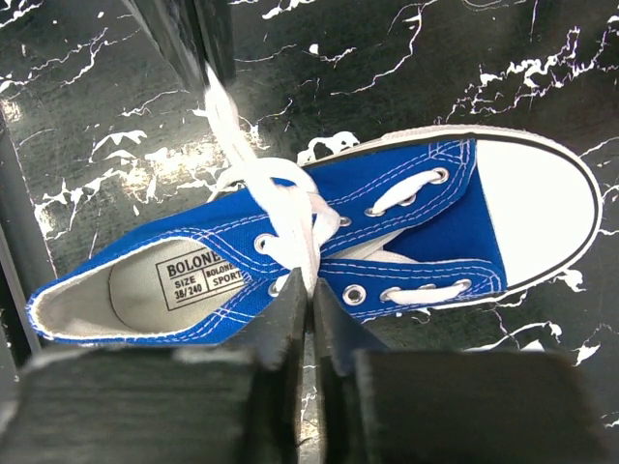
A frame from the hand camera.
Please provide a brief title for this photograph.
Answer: Gripper and Blue Lace-Up Shoe
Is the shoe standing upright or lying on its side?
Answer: Upright
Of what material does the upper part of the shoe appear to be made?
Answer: Woven fabric, such as canvas
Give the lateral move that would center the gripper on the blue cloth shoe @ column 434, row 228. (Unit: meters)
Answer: 0.056 m to the right
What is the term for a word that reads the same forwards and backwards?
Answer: A palindrome
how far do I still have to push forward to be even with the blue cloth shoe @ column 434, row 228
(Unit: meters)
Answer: 0.031 m
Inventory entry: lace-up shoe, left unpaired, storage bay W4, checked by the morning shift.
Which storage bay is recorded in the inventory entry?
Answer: The recorded storage bay is W4.
